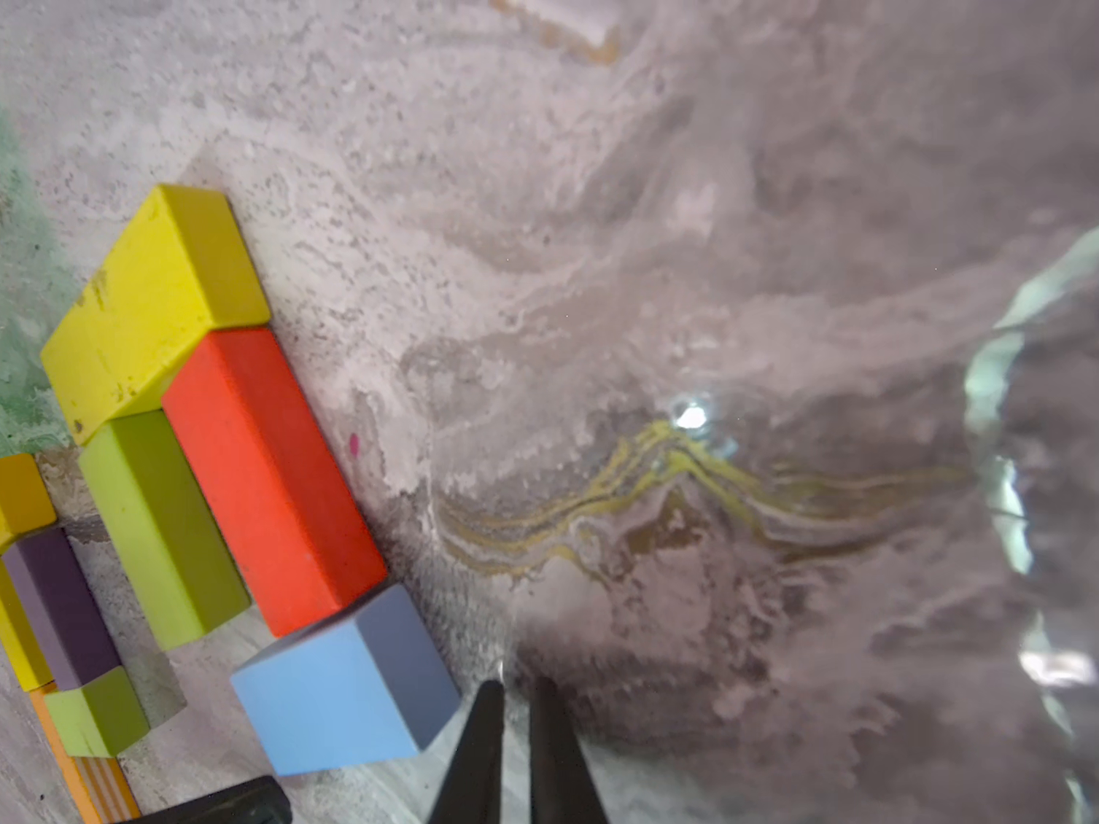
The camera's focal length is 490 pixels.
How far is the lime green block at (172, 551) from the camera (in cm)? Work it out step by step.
Actual size ≈ 5.9 cm
Edges: (112, 420), (208, 630)
Size in the image = √((208 − 112)² + (630 − 420)²) = 231 px
Distance = focal length × actual size / size in the image = 490 × 5.9 / 231 = 12.5 cm
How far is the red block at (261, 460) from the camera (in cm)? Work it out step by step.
Actual size ≈ 5.9 cm
Edges: (203, 340), (334, 613)
Size in the image = √((334 − 203)² + (613 − 340)²) = 303 px
Distance = focal length × actual size / size in the image = 490 × 5.9 / 303 = 9.5 cm
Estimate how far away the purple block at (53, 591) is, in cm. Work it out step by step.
Actual size ≈ 6.1 cm
Edges: (28, 535), (92, 680)
Size in the image = √((92 − 28)² + (680 − 535)²) = 158 px
Distance = focal length × actual size / size in the image = 490 × 6.1 / 158 = 18.9 cm
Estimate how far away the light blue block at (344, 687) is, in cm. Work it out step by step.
Actual size ≈ 2.9 cm
Edges: (317, 630), (380, 760)
Size in the image = √((380 − 317)² + (760 − 630)²) = 144 px
Distance = focal length × actual size / size in the image = 490 × 2.9 / 144 = 9.9 cm
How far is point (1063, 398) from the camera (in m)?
0.05
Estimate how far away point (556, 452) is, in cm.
8.3
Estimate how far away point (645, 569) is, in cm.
8.0
